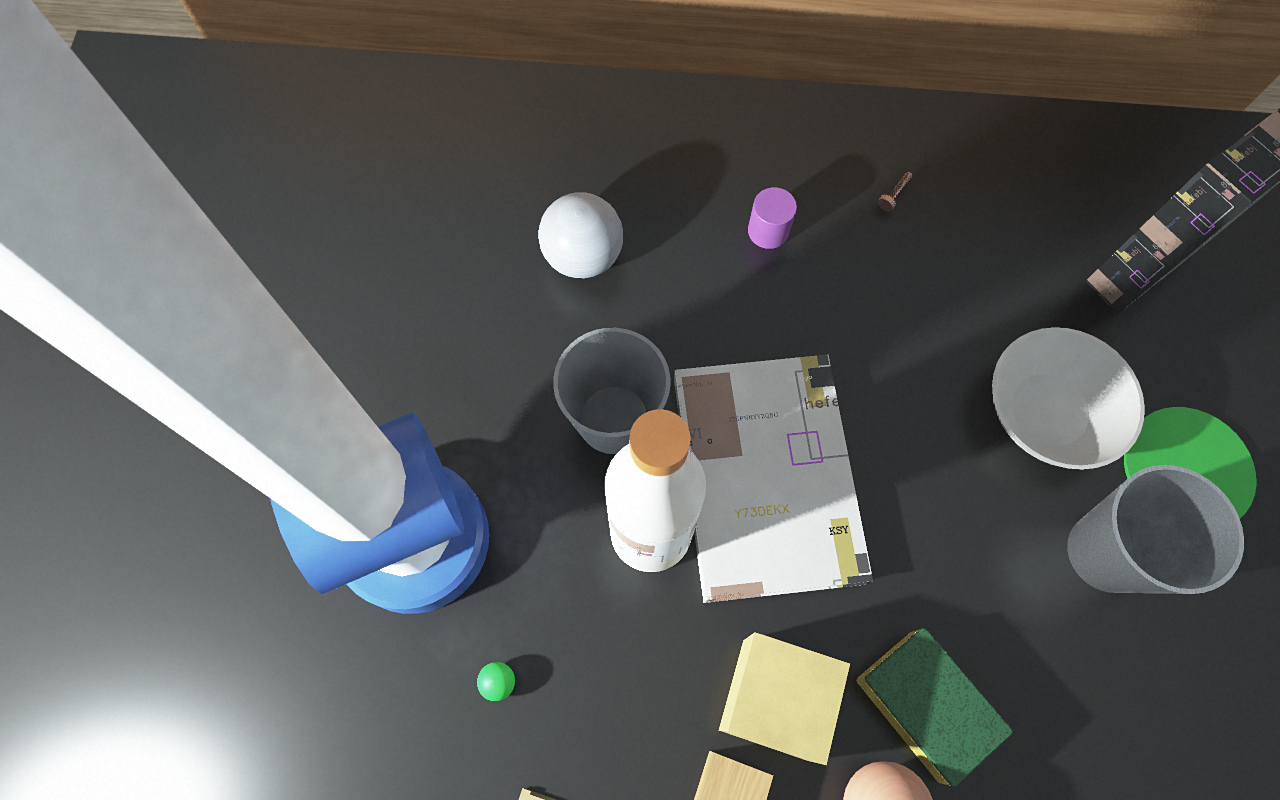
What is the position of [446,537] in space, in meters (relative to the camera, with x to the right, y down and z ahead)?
(-0.114, 0.081, 0.524)

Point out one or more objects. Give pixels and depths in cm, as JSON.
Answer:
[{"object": "bolt", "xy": [889, 199], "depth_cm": 73.5}, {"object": "sponge", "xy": [934, 707], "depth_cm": 58.6}]

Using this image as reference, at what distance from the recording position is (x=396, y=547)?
509 millimetres

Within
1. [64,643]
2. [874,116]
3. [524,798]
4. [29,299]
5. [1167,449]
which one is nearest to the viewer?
[29,299]

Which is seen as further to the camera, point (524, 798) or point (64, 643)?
point (64, 643)

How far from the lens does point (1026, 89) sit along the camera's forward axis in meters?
1.012

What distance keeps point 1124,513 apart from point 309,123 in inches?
28.73

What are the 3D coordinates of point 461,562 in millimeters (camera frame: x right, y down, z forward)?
(-123, 112, 611)

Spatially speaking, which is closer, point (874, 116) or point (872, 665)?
point (872, 665)

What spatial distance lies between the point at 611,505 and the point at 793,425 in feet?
0.663

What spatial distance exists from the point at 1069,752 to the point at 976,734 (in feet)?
0.262

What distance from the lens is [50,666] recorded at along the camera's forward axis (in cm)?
61.9

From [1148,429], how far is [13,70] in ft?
2.371

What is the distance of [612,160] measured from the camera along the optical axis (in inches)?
30.05

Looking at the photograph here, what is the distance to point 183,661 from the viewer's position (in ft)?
2.038

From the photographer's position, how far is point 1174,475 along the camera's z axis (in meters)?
0.586

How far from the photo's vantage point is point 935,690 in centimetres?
59.0

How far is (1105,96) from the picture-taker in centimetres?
101.3
